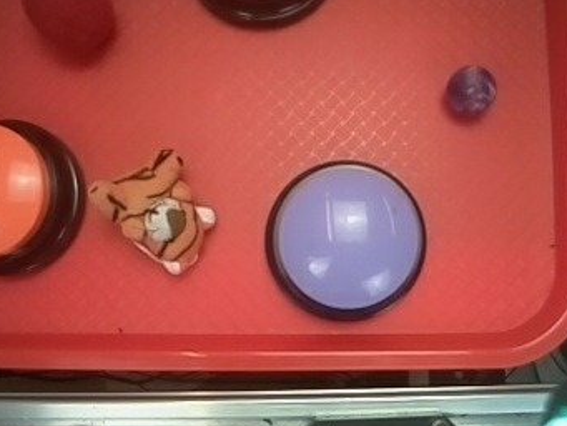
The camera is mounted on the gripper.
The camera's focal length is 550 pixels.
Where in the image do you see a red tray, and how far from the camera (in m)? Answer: (564, 112), 0.305 m
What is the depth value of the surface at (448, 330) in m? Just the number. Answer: 0.298
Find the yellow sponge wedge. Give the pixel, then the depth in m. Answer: Not in frame
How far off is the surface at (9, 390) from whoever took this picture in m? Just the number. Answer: 0.312
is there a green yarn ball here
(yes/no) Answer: No
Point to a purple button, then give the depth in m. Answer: (345, 238), 0.281 m
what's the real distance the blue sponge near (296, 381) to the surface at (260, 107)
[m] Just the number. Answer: Can't see any blue sponge
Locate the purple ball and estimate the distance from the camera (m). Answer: (471, 92), 0.294 m
